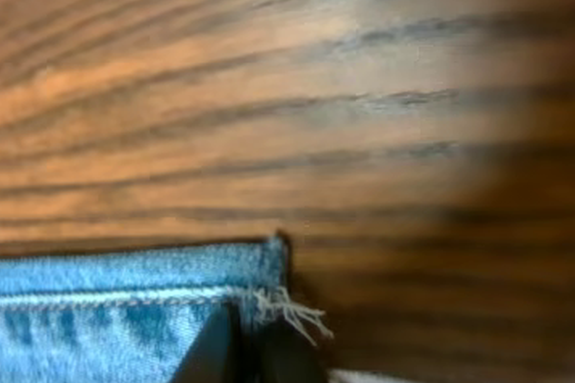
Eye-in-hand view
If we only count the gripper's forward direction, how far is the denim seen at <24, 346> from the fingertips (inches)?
0.5 inches
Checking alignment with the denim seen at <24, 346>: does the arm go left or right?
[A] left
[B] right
[A] left
